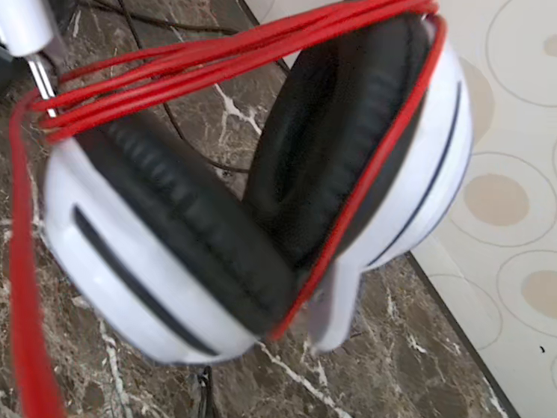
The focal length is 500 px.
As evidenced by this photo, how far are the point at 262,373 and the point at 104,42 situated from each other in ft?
0.95

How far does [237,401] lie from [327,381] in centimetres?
10.0

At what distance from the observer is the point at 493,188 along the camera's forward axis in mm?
555

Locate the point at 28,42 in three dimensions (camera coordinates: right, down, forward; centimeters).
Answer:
(-7.7, -4.8, 14.0)

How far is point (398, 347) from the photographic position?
1.801 feet

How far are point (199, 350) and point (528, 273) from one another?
51.1 centimetres

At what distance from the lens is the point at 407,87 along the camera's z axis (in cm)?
16.0

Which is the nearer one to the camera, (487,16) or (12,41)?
(12,41)

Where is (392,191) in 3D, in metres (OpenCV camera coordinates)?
(0.033, -0.006, 0.162)

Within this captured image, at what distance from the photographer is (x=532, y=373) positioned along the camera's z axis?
0.65 m

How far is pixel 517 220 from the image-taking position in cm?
56.2

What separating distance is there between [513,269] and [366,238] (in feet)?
1.57

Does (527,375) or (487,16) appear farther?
(527,375)

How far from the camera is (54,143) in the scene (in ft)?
0.47

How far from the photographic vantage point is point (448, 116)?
165 millimetres

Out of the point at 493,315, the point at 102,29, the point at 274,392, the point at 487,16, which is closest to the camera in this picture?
the point at 102,29

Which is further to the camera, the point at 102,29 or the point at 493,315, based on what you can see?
the point at 493,315

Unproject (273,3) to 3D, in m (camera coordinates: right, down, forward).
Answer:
(-0.009, -0.215, 0.553)

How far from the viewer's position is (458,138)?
17.2 cm

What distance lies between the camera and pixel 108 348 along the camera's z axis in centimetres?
34.5

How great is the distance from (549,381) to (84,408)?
1.743ft

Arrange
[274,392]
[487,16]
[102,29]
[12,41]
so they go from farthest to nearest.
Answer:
[487,16]
[274,392]
[102,29]
[12,41]

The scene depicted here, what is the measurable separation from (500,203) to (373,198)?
44.0cm
